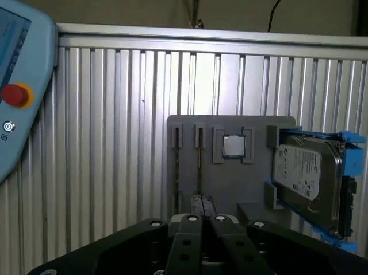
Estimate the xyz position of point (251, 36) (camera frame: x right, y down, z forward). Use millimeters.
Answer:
(105, -163, 354)

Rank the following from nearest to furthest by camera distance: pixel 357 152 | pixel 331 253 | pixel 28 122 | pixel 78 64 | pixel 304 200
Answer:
pixel 331 253
pixel 357 152
pixel 304 200
pixel 28 122
pixel 78 64

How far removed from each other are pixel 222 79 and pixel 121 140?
0.19 metres

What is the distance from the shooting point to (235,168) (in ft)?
1.21

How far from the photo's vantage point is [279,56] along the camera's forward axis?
1.186ft

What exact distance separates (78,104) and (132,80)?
95 mm

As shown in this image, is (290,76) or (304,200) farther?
(290,76)

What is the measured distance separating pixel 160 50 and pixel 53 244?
371 millimetres

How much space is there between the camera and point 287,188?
0.32 metres

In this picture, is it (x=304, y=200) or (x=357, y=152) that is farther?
(x=304, y=200)

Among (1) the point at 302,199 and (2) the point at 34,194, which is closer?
(1) the point at 302,199

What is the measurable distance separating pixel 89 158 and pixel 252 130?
266mm

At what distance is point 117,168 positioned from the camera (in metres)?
0.37

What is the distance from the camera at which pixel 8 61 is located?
326 mm

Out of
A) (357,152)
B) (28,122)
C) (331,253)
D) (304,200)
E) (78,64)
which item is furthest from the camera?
(78,64)

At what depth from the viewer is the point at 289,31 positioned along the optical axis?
1.10 metres

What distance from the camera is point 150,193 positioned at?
377mm

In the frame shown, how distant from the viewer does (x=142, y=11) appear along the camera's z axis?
1102mm

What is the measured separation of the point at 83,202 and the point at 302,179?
0.33 metres

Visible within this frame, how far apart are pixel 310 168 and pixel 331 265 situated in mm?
215

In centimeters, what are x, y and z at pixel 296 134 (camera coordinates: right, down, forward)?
(14.8, -0.8, 30.1)

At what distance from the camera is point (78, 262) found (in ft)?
0.25

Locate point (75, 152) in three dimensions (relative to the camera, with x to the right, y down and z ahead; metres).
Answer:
(-0.178, 0.020, 0.370)
